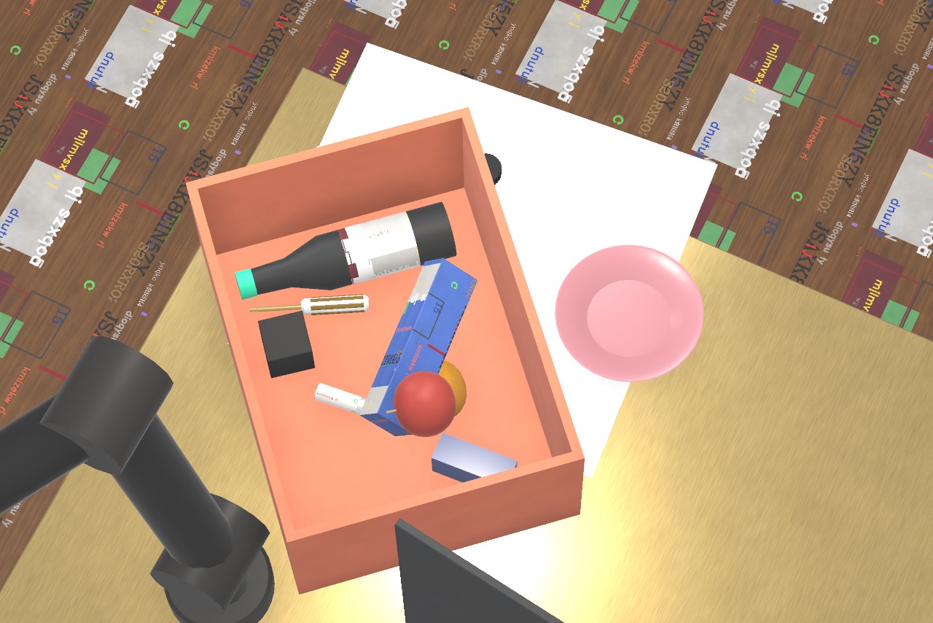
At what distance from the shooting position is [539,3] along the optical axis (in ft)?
13.55

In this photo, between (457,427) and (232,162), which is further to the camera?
(232,162)

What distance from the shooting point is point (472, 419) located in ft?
9.47

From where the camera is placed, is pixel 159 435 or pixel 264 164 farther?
pixel 264 164

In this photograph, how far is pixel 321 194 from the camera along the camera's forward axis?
2.90 m

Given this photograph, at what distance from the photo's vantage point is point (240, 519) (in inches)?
106.05

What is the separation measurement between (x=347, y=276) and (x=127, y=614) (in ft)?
1.37

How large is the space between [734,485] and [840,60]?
4.502ft

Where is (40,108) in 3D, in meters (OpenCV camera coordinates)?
(-0.627, -0.299, 4.071)

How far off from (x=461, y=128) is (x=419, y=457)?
13.56 inches

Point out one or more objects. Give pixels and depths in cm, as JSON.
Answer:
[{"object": "screwdriver", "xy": [324, 305], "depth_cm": 292.0}, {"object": "box", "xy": [420, 337], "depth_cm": 280.6}]

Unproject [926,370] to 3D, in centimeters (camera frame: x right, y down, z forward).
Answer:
(48.3, 6.2, 290.6)

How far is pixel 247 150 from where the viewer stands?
4040 mm

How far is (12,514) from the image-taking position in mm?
3826

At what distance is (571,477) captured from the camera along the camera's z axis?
8.965 ft

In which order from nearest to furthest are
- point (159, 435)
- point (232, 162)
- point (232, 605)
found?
point (159, 435), point (232, 605), point (232, 162)

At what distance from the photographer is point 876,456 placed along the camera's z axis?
286.9 cm

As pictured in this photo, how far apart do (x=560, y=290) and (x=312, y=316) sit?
26.5cm
